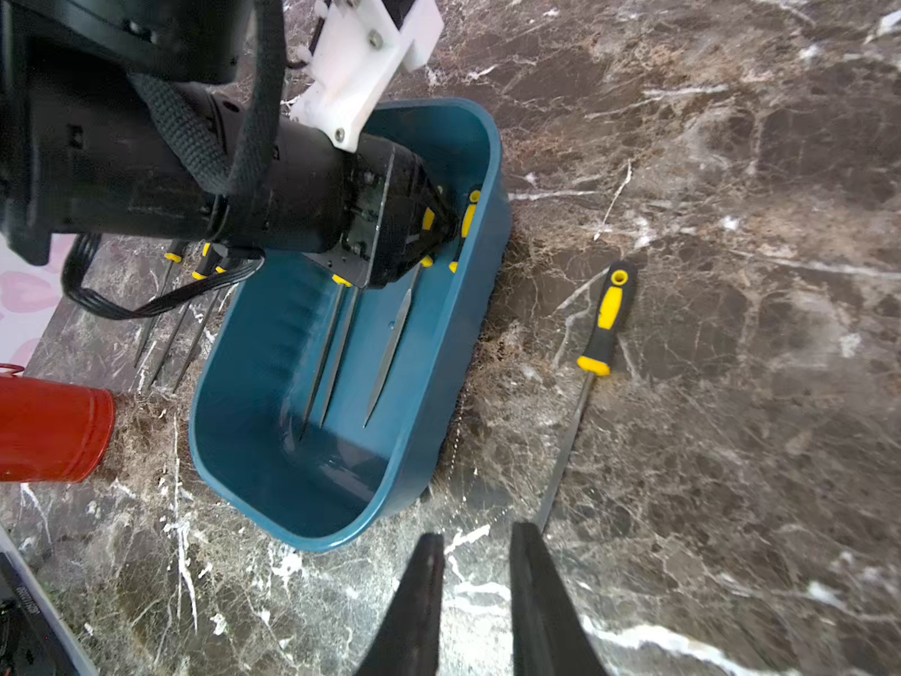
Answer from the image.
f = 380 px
After a 20 cm push forward along its pointing axis, is the end effector still shy of the loose file near <606, 315>? Yes or no?
no

Tell me if the tool tip is pointed at the loose file near <606, 315> with no more than 3 cm of miss. Yes or no?
no

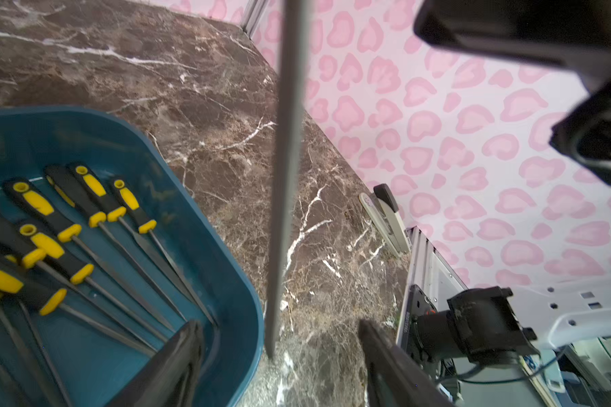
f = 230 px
After a 16 cm push forward along its pointing axis, is the end effector still shy of the teal storage box near <228, 268>? Yes or no?
no

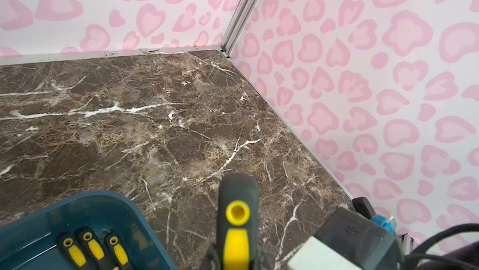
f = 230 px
After a 6 cm push forward along its pointing axis, is the end effector still shy of the box near <98, 196>? Yes or no?
yes

